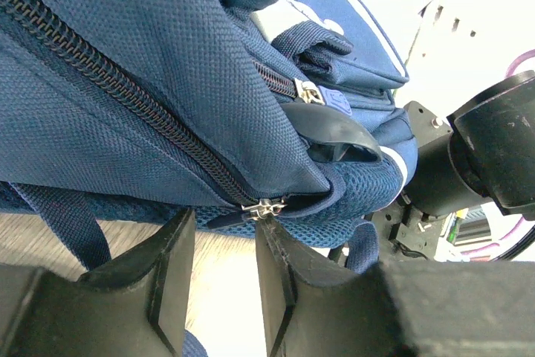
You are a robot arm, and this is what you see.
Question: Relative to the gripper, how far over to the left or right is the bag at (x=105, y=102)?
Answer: 2.8 centimeters left.

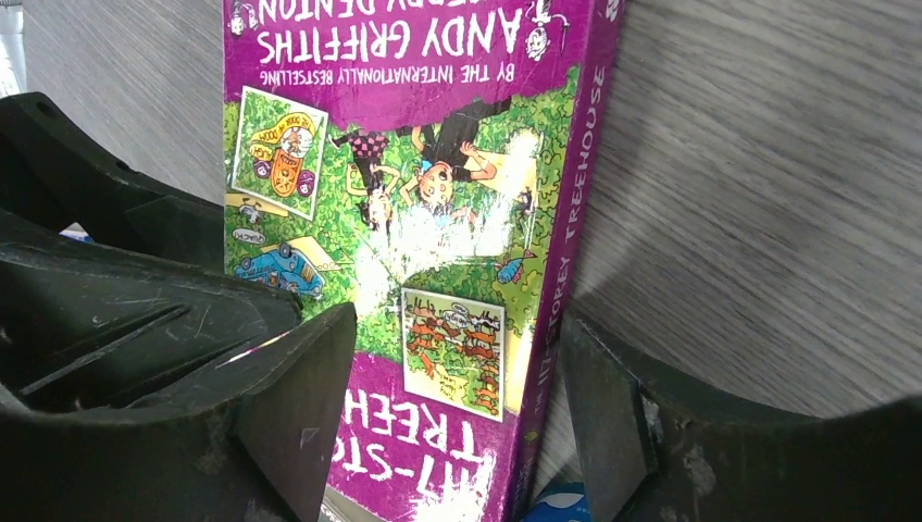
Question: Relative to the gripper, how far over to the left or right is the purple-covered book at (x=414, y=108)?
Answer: 1.1 centimeters left.

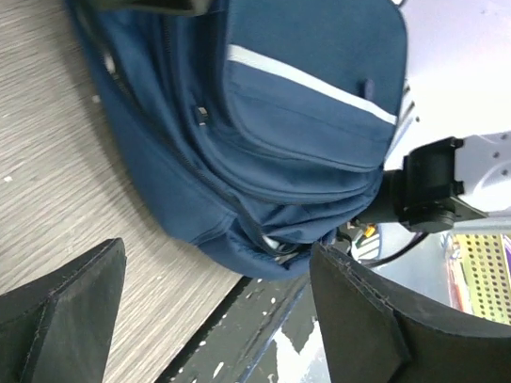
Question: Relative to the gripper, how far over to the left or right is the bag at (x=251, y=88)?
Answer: 2.2 centimeters right.

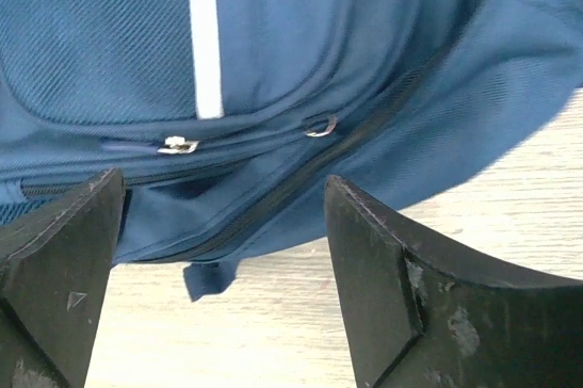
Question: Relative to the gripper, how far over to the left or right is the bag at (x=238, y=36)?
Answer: 0.7 centimeters right.

